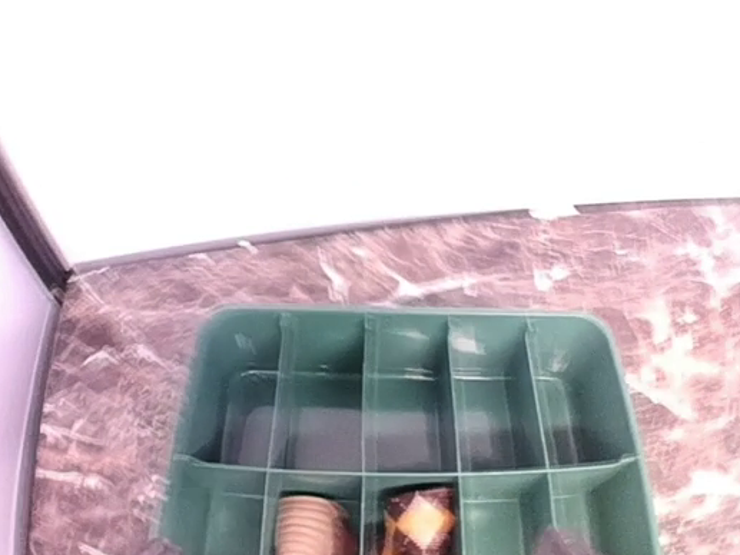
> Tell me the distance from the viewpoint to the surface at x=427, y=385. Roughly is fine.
I'd say 40 cm.
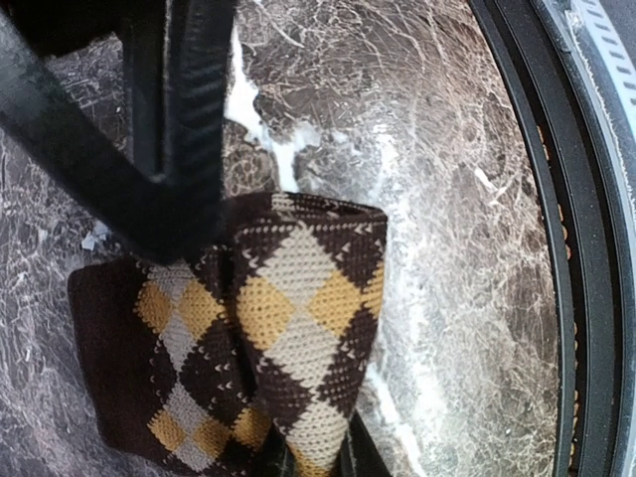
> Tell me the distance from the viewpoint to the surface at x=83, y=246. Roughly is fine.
I'd say 11 cm.
